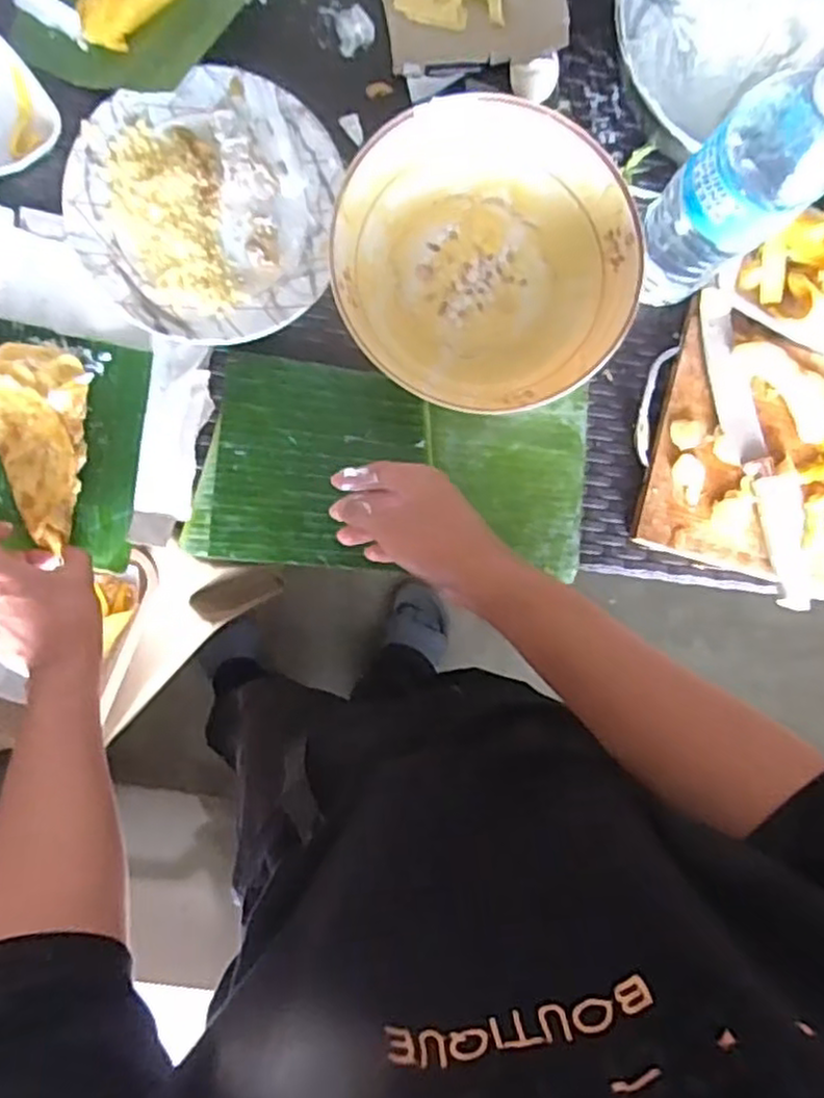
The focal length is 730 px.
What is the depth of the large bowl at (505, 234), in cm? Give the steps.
Edges: (487, 93), (487, 415)
True span ≈ 26.1 cm
Apparent span = 415 − 93 = 322 px
Distance = focal length × true span / apparent span = 730 × 26.1 / 322 = 59.2 cm
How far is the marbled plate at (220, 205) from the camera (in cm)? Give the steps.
Edges: (62, 180), (342, 180)
True span ≈ 22.9 cm
Apparent span = 342 − 62 = 280 px
Distance = focal length × true span / apparent span = 730 × 22.9 / 280 = 59.7 cm
